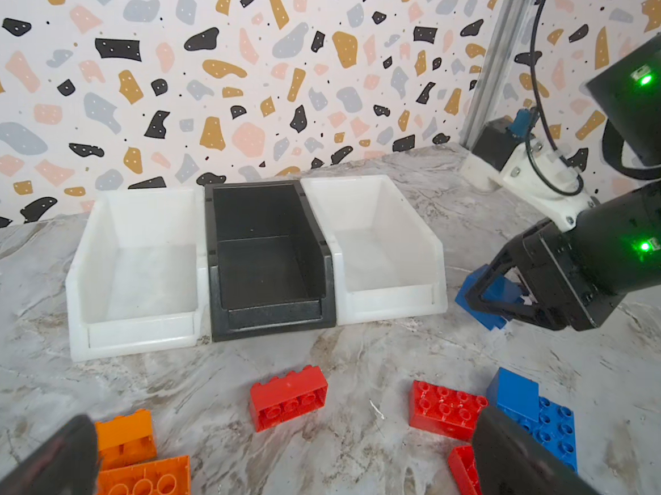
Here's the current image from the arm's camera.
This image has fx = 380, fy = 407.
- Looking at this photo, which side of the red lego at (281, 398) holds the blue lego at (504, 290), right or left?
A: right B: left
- A
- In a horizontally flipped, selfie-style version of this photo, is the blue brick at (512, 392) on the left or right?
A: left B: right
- A
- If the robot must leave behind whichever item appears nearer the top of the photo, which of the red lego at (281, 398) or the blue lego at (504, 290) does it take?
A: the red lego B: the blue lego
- A
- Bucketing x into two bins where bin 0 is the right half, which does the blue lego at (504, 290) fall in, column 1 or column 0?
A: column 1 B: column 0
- B
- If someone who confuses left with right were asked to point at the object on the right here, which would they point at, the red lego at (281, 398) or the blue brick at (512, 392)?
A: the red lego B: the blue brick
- A
